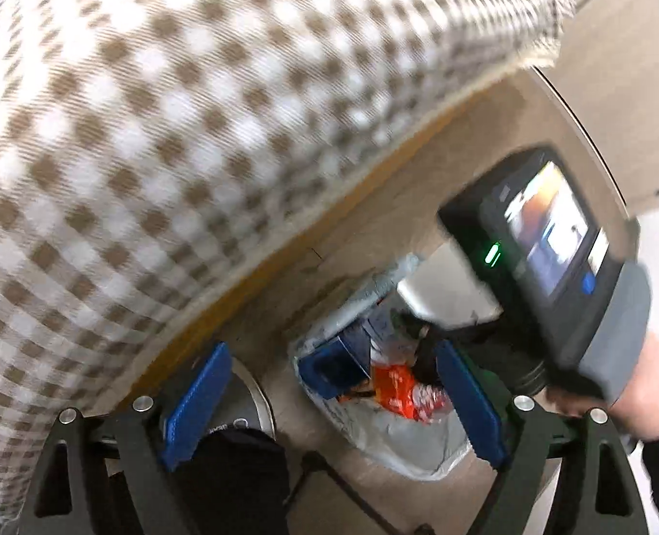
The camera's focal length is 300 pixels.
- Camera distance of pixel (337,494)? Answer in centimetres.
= 44.3
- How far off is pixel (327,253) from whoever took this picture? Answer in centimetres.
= 49.4
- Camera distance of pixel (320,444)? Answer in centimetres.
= 45.5
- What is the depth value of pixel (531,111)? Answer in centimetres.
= 70.3
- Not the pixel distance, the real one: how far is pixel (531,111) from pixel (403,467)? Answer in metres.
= 1.018
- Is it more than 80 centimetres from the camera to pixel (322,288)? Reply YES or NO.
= NO.
